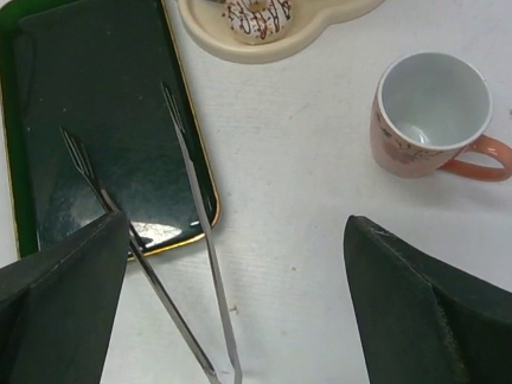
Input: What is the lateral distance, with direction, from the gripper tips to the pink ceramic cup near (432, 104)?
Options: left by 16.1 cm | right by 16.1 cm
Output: right by 16.1 cm
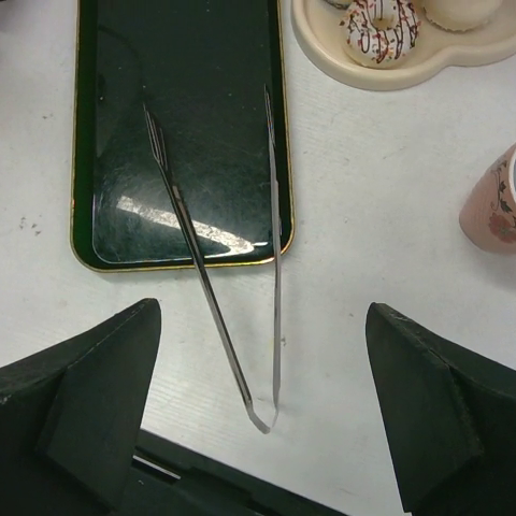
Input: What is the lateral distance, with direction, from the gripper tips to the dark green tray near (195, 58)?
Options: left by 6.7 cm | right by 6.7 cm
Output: left by 6.7 cm
